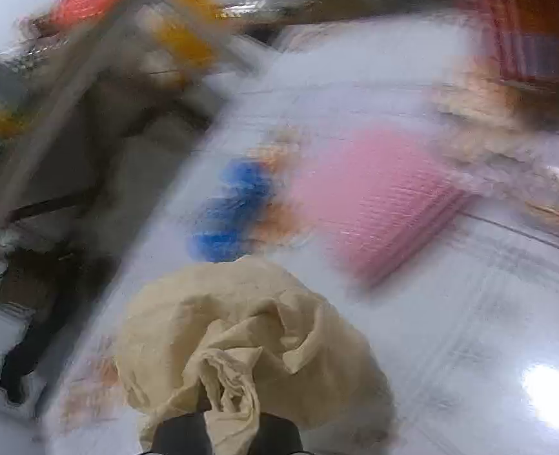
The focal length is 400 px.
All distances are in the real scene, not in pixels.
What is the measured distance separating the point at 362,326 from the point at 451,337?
5.2cm

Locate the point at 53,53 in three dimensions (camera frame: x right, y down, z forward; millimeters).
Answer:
(-410, -353, 619)

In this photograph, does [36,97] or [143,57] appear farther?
[143,57]

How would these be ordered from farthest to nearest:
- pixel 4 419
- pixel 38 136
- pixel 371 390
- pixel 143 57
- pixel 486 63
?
pixel 143 57, pixel 4 419, pixel 38 136, pixel 486 63, pixel 371 390

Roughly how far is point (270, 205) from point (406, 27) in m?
0.213

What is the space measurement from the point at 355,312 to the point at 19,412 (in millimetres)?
1123

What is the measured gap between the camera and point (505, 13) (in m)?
0.155

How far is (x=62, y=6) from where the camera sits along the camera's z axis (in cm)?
79.3

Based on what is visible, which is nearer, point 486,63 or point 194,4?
point 486,63

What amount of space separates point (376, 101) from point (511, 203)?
156 mm

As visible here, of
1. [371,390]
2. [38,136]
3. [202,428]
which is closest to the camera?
[202,428]

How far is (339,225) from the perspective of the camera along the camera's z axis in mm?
214

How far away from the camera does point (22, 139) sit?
0.620 meters

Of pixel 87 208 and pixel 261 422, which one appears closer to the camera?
pixel 261 422

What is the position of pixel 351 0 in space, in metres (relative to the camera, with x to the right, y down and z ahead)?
(0.292, -0.862, 1.309)

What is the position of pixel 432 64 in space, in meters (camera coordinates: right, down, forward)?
(0.118, -0.127, 0.270)

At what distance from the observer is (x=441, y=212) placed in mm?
200

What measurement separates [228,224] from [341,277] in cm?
12.9

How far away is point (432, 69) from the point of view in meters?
0.267

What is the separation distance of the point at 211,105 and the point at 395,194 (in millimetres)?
1505

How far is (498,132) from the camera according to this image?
0.651 feet

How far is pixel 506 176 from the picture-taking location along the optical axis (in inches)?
7.16

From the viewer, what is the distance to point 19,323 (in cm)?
129.0
